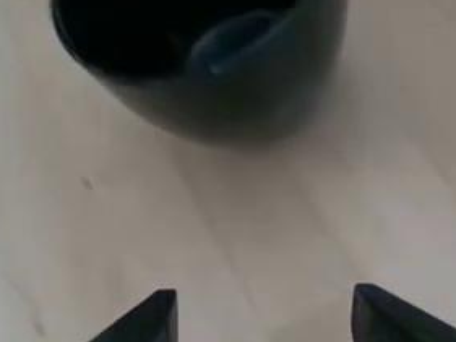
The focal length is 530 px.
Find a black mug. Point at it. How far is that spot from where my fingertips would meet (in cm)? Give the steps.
Where the fingertips would meet: at (268, 312), depth ≈ 10.9 cm
Black mug: at (197, 12), depth ≈ 25.2 cm
Forward = object depth - fingertip depth = 25.2 - 10.9 = 14.3 cm
Right of the fingertips ≈ -2.0 cm
Down from the fingertips ≈ -12.0 cm
Total distance = √(forward² + right² + down²) = √(14.3² + (-2.0)² + (-12.0)²) = 18.8 cm
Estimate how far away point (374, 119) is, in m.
0.232
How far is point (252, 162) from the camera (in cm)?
24.4
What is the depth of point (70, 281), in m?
0.255
